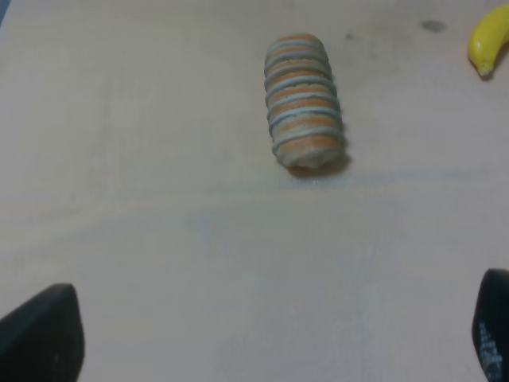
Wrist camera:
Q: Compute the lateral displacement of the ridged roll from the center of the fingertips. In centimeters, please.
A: I'd say 3.2 centimetres right.
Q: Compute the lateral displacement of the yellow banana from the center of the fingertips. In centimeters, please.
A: I'd say 21.5 centimetres right.
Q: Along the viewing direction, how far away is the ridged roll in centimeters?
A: About 39.1 centimetres.
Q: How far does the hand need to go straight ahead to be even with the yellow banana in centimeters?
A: 37.4 centimetres along the approach axis.
